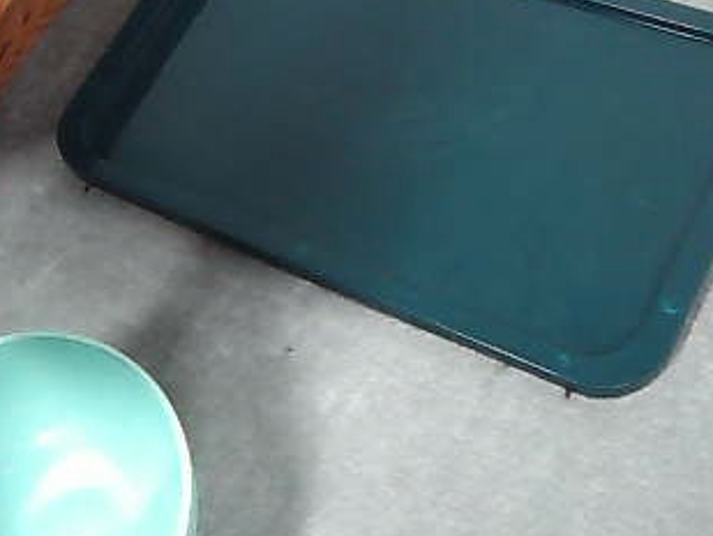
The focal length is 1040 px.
distance from camera to the dark green tray @ 432,128? 42.0 centimetres
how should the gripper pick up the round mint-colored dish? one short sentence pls Pinch it gently by the rim and keep it level.
Please verify whether the lens is less than 20 centimetres from the surface at 333,333. Answer yes or no. no
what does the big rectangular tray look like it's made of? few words Smooth, hard plastic, by the look
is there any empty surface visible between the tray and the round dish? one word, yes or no Yes
